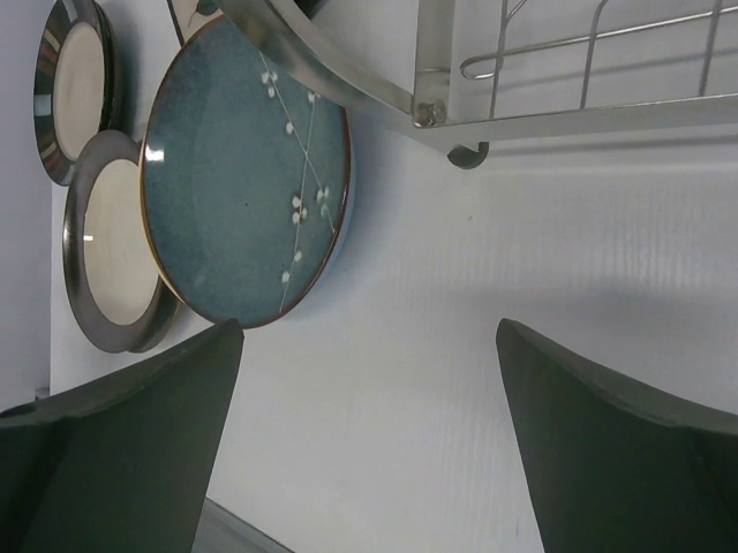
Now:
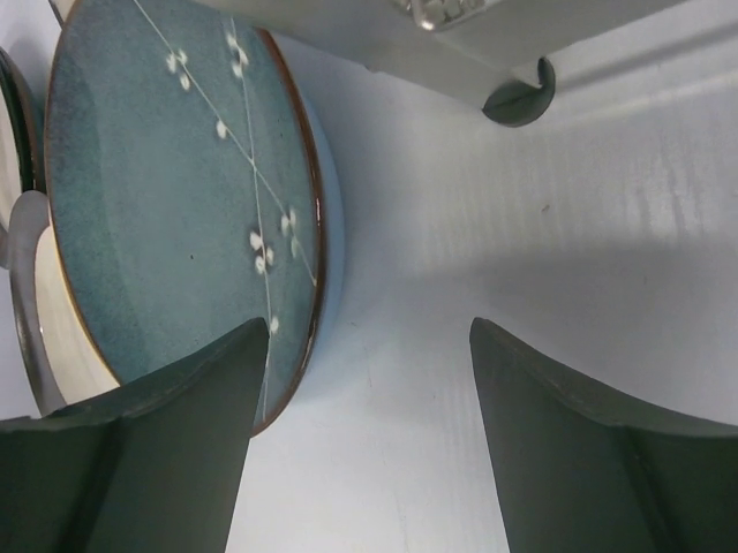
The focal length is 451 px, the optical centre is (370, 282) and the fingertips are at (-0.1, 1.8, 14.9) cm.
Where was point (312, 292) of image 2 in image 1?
[331, 237]
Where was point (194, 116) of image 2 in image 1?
[271, 114]
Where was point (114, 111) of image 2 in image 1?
[212, 95]
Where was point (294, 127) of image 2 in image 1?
[341, 142]
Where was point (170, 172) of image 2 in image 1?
[244, 145]
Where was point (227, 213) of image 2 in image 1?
[280, 181]
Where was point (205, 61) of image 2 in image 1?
[290, 85]
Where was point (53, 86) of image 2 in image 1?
[172, 67]
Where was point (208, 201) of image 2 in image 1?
[267, 170]
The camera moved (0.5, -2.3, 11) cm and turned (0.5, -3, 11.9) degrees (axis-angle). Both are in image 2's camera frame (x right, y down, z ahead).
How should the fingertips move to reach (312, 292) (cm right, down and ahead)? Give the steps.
Same point in image 1: (331, 237)
Lens distortion: small
With the camera's turn undone = (331, 237) rotated by (-0.5, 3, -11.9) degrees = (347, 248)
Disparity in y = 248 - 292 = -44 px
Pixels from centre = 248 - 282 = -34 px
Depth = (focal length * move down - pixels from centre * move ahead) / disparity = (451 * (-2.3) - (-34) * 11) / (-44) = (-1037.3 - (-374)) / (-44) = -663.3 / (-44) = 15.1 cm
Right of the camera = (x - centre x) * depth / focal length = (312 - 370) * 15.1 / 451 = -1.9 cm
Down from the camera = (y - centre y) * depth / focal length = (292 - 282) * 15.1 / 451 = 0.3 cm
From the fingertips = (right, down, depth) - fingertips = (-1.9, 0.3, 15.1) - (-0.1, 1.8, 14.9) = (-1.8, -1.5, 0.2) cm
Between the fingers? maybe
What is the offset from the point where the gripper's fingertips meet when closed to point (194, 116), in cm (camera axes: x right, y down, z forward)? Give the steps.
Same point in image 1: (271, 114)
Lens distortion: small
With the camera's turn undone = (271, 114) rotated by (-0.5, 3, -11.9) degrees = (264, 142)
Disparity in x = 264 - 194 = 70 px
Pixels from centre = 264 - 370 = -106 px
Depth = (focal length * move right - pixels from centre * move ahead) / disparity = (451 * 0.5 - (-106) * 11) / 70 = (225.5 - (-1166)) / 70 = 1391.5 / 70 = 19.9 cm
Right of the camera = (x - centre x) * depth / focal length = (194 - 370) * 19.9 / 451 = -7.8 cm
Down from the camera = (y - centre y) * depth / focal length = (116 - 282) * 19.9 / 451 = -7.3 cm
From the fingertips = (right, down, depth) - fingertips = (-7.8, -7.3, 19.9) - (-0.1, 1.8, 14.9) = (-7.7, -9.1, 5.0) cm
Between the fingers? no
